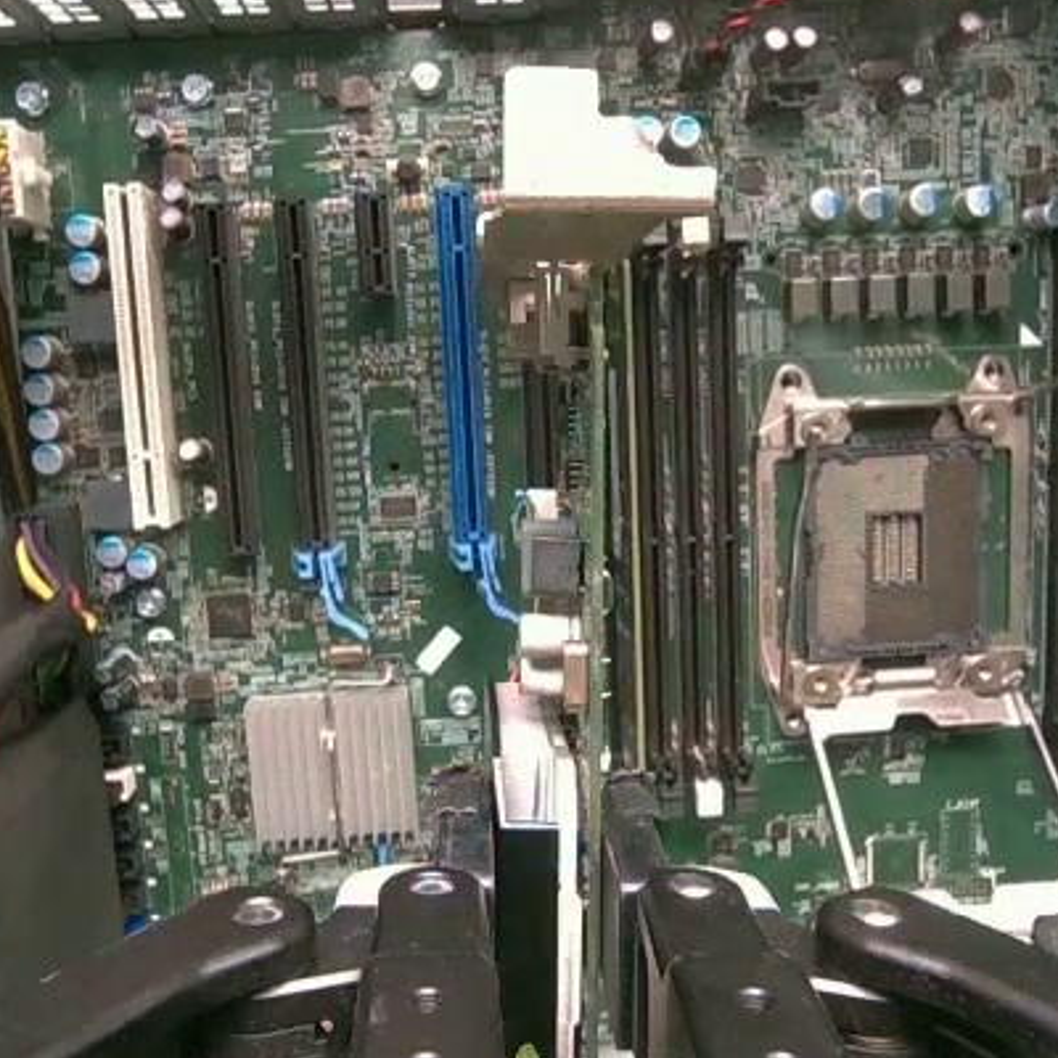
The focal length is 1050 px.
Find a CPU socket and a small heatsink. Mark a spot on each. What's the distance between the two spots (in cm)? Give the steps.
CPU socket: pixel (897, 535), depth ≈ 28.7 cm
Small heatsink: pixel (329, 771), depth ≈ 28.3 cm
Difference in the image plane ≈ 16.9 cm
Depth difference = 28.7 - 28.3 = 0.4 cm
Distance = √(difference in the image plane² + depth difference²) = √(16.9² + 0.4²) = 16.9 cm
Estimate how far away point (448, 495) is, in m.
0.282
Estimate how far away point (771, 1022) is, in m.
0.083
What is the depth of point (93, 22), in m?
0.252
